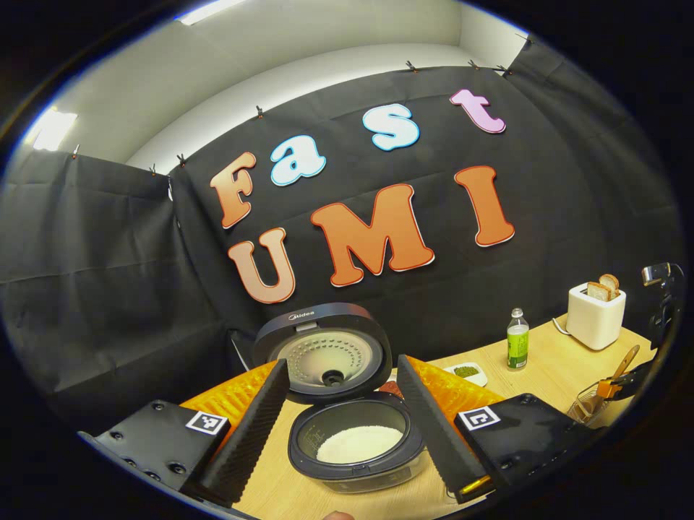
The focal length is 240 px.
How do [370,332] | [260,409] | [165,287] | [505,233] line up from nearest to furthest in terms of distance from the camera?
[260,409], [370,332], [505,233], [165,287]

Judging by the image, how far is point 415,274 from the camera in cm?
72.6

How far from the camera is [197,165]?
0.96 metres

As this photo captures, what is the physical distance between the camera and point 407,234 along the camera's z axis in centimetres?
72.3

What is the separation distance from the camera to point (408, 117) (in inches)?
27.37

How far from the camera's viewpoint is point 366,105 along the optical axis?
737 millimetres

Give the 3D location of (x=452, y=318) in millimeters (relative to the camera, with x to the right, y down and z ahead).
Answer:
(350, 216, 688)

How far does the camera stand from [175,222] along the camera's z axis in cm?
96.5

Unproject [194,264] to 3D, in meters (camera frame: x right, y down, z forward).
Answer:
(-0.772, 0.024, 0.987)

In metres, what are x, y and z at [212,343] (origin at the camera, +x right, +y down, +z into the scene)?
(-0.620, 0.442, 0.880)

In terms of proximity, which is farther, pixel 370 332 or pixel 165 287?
pixel 165 287

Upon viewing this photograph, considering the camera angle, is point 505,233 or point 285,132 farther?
point 285,132

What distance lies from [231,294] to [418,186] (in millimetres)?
966

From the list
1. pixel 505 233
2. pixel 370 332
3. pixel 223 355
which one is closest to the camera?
pixel 370 332

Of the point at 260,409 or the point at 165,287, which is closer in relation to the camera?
the point at 260,409

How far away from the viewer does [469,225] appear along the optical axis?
0.66 metres

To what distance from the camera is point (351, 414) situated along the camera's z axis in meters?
0.37

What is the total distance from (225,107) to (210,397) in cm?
167.5

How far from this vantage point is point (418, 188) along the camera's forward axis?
703 mm

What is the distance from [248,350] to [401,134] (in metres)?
1.32

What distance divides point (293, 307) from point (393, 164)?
0.71 m

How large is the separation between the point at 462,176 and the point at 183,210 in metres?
1.29

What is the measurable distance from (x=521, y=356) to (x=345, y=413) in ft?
1.52
